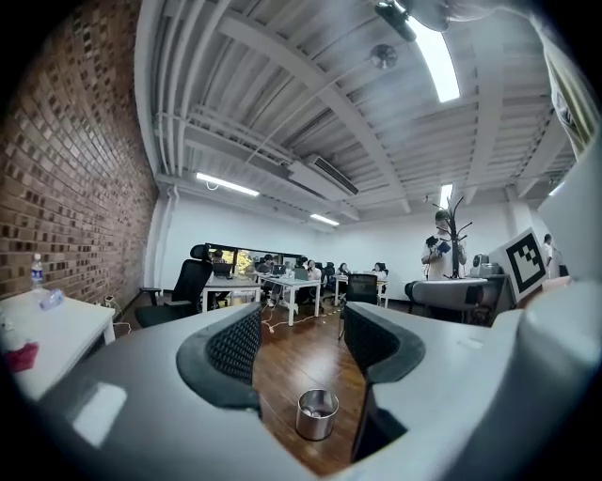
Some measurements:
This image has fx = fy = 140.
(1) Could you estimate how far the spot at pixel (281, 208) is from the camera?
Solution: 4.16 meters
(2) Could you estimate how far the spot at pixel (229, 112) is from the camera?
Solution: 1.41 meters
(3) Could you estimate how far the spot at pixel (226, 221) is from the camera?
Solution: 3.56 meters
